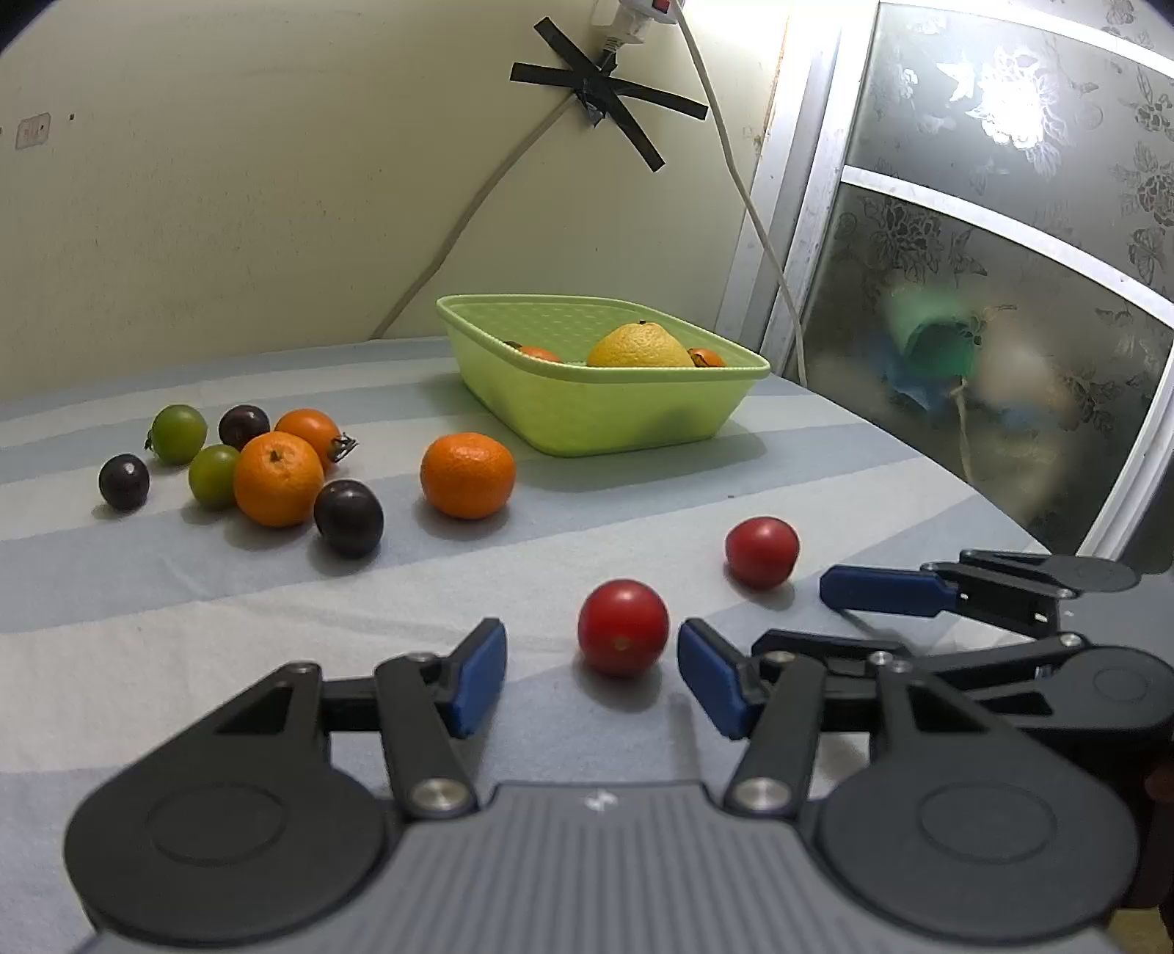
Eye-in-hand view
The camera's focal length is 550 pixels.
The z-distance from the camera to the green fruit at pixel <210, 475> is 17.5 centimetres.
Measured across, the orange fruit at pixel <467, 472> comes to 3.7 centimetres.
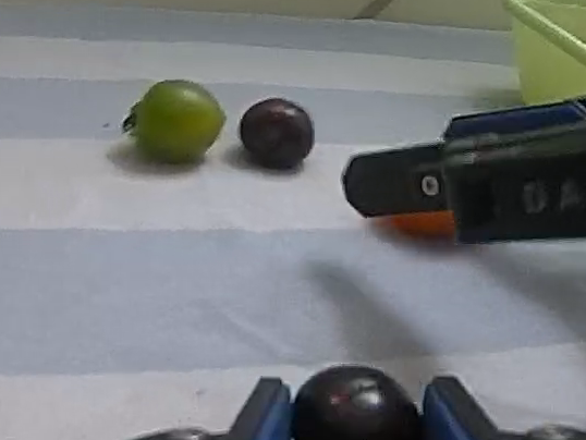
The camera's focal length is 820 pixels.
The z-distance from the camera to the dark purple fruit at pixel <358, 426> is 14.4 centimetres.
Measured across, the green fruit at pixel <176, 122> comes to 3.0 centimetres.
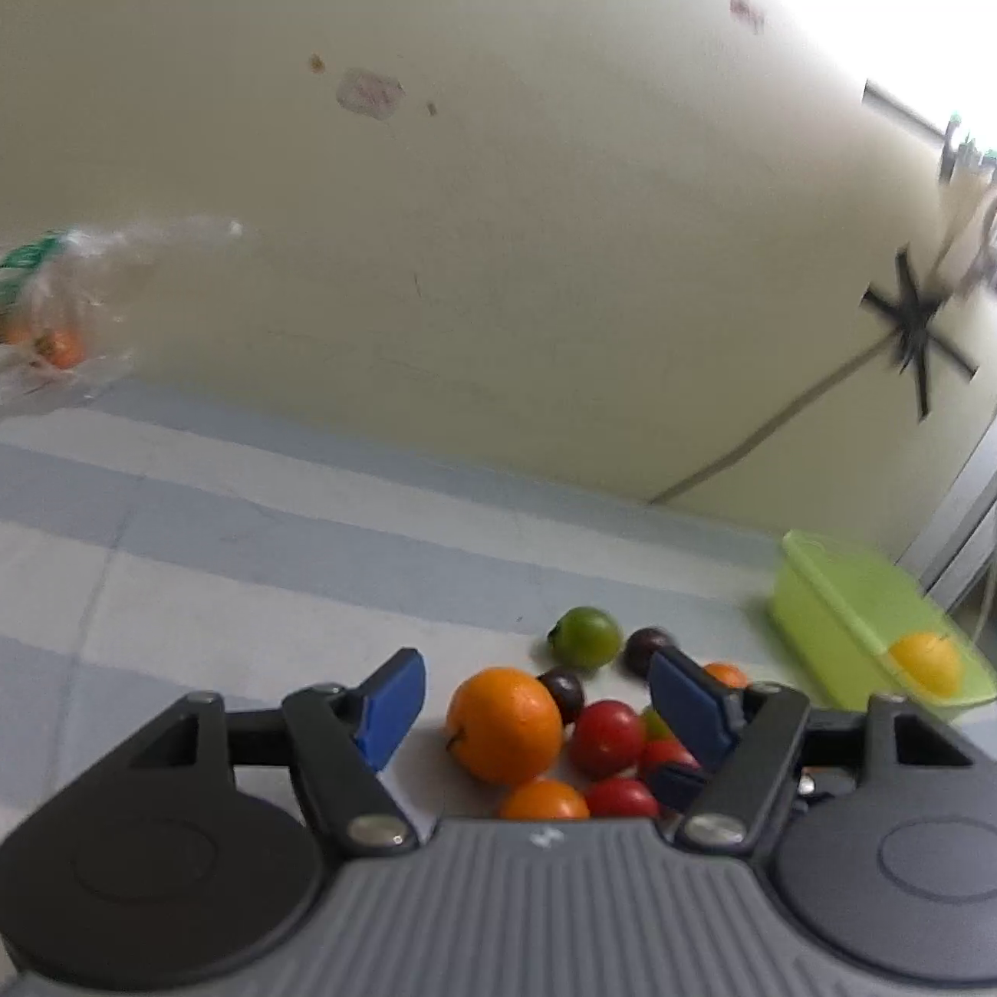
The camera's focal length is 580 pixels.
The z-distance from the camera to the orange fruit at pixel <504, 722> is 18.0 centimetres.
